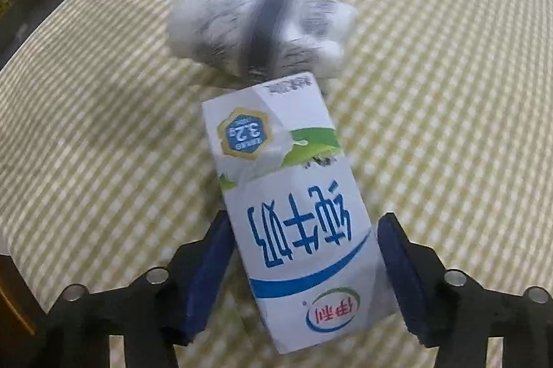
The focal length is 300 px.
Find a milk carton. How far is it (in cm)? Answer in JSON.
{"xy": [293, 210], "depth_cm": 9.8}
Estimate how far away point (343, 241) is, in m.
0.099
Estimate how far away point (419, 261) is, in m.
0.081
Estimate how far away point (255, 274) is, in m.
0.093
